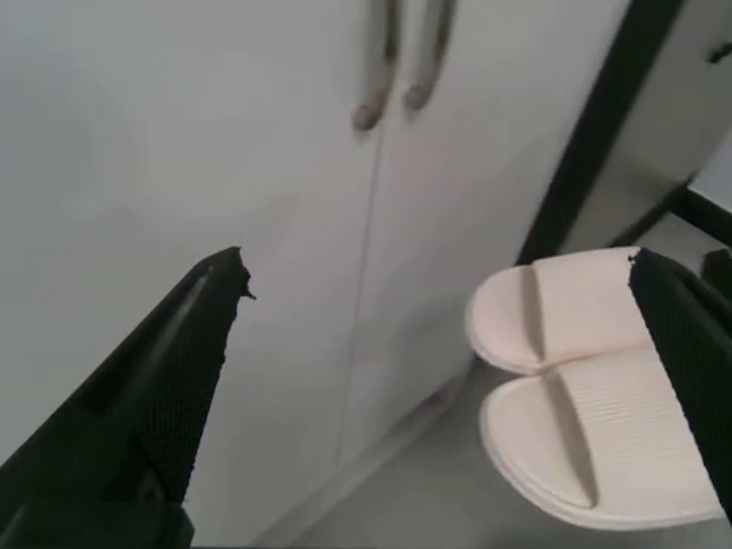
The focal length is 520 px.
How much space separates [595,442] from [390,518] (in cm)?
49.8

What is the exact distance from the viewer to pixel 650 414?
0.306 meters

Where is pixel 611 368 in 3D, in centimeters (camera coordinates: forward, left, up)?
(32.8, -16.1, -6.2)

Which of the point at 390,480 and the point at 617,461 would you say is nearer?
the point at 617,461

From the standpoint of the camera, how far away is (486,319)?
38.7cm

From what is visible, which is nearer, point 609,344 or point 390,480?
point 609,344

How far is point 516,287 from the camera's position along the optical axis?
15.98 inches

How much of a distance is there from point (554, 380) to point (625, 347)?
0.177 feet

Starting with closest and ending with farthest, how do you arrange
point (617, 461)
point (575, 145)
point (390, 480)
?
point (617, 461) < point (575, 145) < point (390, 480)

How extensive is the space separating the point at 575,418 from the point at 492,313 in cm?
10.3

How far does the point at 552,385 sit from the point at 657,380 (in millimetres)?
65

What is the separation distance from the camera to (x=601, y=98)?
1.749 ft

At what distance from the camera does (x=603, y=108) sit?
0.544 m

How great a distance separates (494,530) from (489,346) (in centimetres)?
49.4

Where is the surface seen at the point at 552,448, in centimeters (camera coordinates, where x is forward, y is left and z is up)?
(31.5, -11.7, -11.0)

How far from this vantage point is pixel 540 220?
24.48 inches

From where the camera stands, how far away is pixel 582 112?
53.2 cm

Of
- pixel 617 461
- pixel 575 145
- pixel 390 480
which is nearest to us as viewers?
pixel 617 461

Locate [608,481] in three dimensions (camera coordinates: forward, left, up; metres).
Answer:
(0.290, -0.141, -0.121)

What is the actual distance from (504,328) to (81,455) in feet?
1.108

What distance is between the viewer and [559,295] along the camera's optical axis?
366 millimetres

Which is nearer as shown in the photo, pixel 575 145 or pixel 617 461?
pixel 617 461

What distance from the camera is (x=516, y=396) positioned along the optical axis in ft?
1.124
